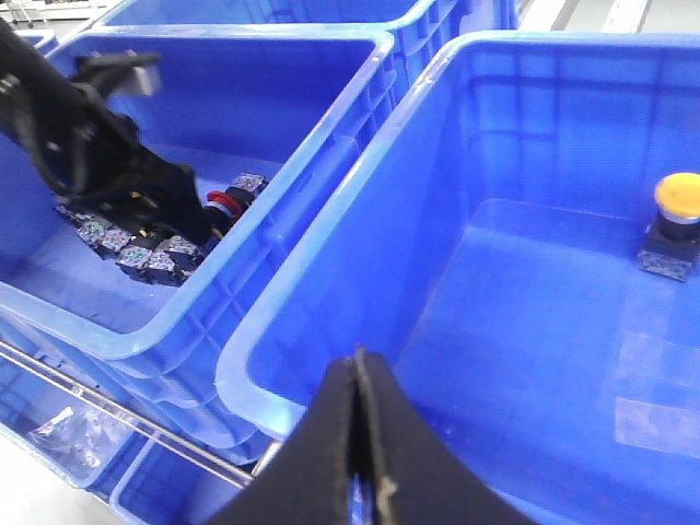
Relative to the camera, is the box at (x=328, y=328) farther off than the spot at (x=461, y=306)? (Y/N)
N
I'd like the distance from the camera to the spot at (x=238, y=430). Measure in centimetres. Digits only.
34.9
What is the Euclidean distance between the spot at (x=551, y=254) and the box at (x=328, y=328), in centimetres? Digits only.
21.6
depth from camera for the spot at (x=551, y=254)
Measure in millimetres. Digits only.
427
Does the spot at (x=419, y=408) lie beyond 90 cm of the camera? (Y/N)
N
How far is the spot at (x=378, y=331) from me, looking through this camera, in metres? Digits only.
0.360
